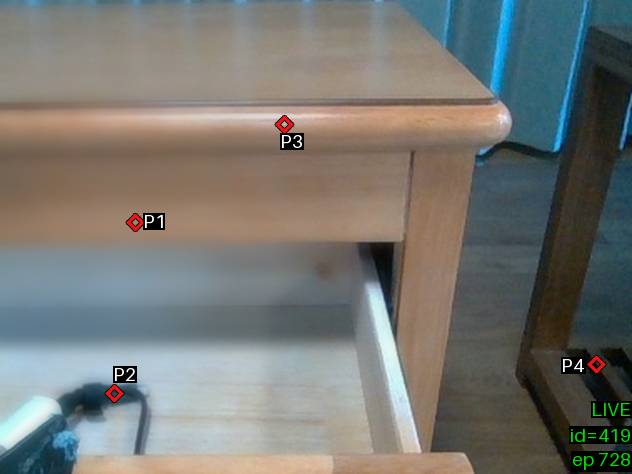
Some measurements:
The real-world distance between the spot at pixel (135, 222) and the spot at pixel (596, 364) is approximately 69.3 cm.
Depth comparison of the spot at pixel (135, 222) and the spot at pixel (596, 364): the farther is the spot at pixel (596, 364).
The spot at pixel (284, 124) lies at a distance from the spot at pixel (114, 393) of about 21.9 cm.
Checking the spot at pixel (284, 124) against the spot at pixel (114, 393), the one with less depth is the spot at pixel (284, 124).
